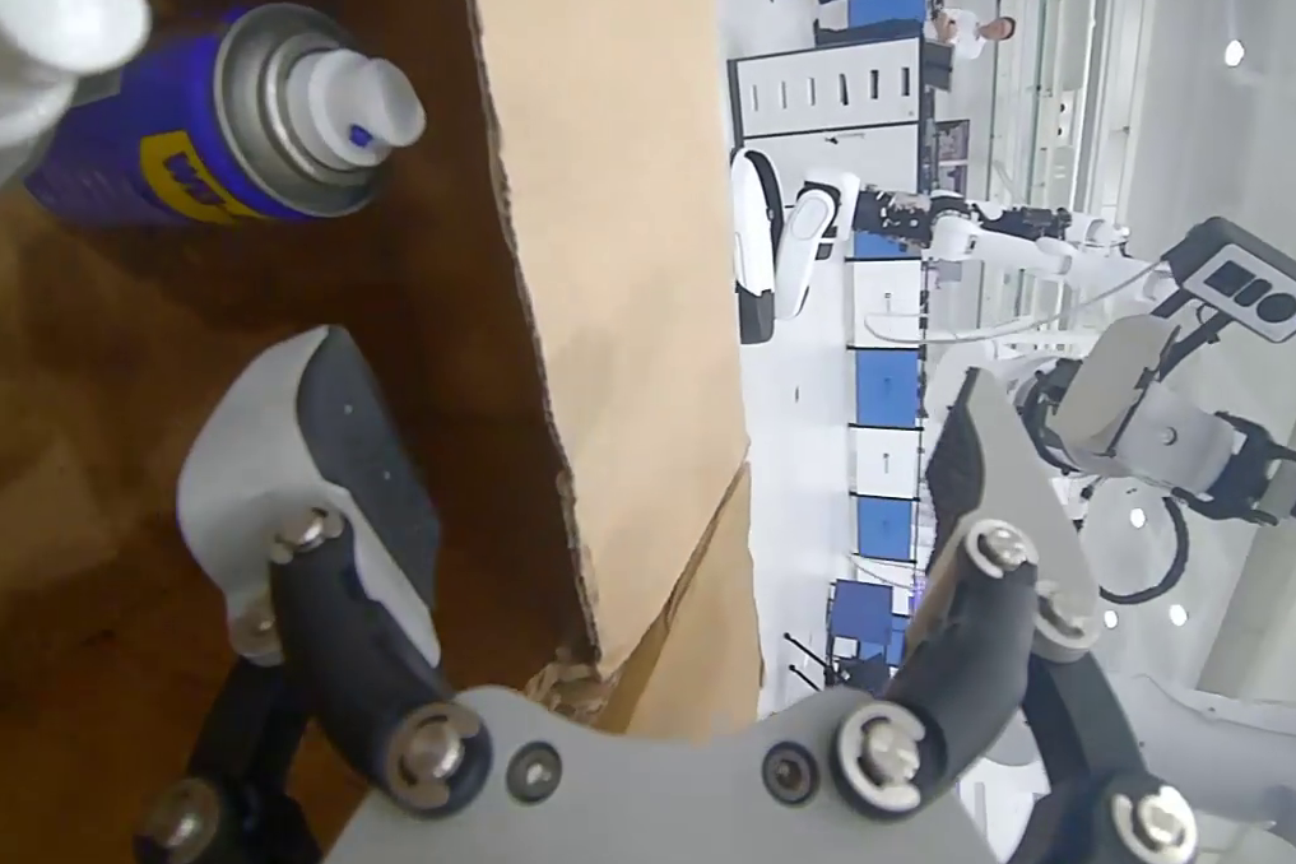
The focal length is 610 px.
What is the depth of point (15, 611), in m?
0.149
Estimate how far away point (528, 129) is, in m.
0.111
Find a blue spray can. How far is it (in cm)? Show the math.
Pixel: (250, 117)
Endpoints: (217, 25), (229, 223)
Size in pixels = sqrt((229 - 217)**2 + (223 - 25)**2) = 198 px
Actual size ~ 4.1 cm
Depth = focal length * actual size / size in pixels = 610 * 4.1 / 198 = 12.6 cm
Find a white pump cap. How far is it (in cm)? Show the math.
Pixel: (352, 107)
Endpoints: (296, 137), (403, 74)
Size in pixels = sqrt((403 - 296)**2 + (137 - 74)**2) = 124 px
Actual size ~ 2.5 cm
Depth = focal length * actual size / size in pixels = 610 * 2.5 / 124 = 12.3 cm
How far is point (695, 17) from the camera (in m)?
0.178
